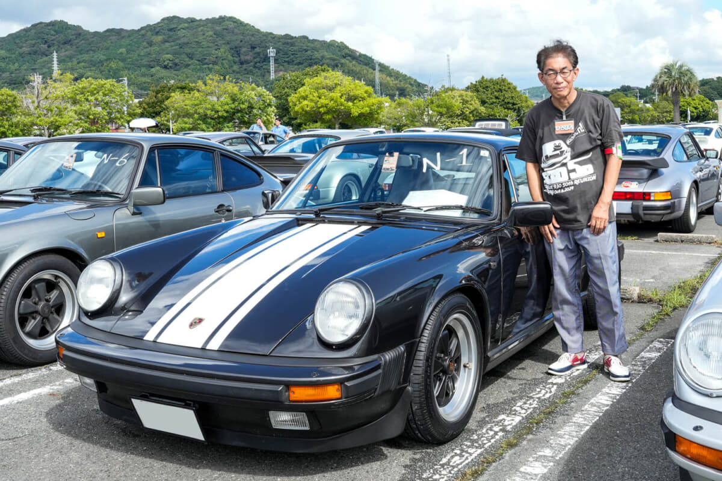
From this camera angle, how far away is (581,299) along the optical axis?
4453 mm

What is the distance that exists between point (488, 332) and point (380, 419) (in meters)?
0.95

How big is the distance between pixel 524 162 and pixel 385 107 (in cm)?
6737

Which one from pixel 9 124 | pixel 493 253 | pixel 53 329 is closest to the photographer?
pixel 493 253

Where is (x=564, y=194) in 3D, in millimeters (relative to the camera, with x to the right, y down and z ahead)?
(1135, -257, 3883)

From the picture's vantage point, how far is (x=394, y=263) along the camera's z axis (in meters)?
2.99

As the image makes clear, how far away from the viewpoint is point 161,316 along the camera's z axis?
2998 mm

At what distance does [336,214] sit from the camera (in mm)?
3918

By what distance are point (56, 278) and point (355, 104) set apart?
63.4m

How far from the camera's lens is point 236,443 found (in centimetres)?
271

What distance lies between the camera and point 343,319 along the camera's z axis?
106 inches

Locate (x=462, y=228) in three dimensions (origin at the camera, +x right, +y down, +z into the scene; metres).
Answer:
(0.53, -0.06, 3.62)

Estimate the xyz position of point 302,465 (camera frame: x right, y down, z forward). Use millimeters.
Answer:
(-251, 963, 2979)

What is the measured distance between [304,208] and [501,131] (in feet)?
27.0

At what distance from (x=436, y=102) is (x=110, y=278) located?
5756 cm

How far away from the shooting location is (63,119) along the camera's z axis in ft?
126

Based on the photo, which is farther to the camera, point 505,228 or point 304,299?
point 505,228

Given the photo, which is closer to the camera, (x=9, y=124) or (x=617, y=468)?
(x=617, y=468)

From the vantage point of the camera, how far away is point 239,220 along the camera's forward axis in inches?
165

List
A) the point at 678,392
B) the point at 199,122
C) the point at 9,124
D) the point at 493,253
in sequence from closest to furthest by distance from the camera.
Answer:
the point at 678,392 → the point at 493,253 → the point at 9,124 → the point at 199,122

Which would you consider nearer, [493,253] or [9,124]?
[493,253]

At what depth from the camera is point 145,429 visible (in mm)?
3307

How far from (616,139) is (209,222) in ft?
10.7
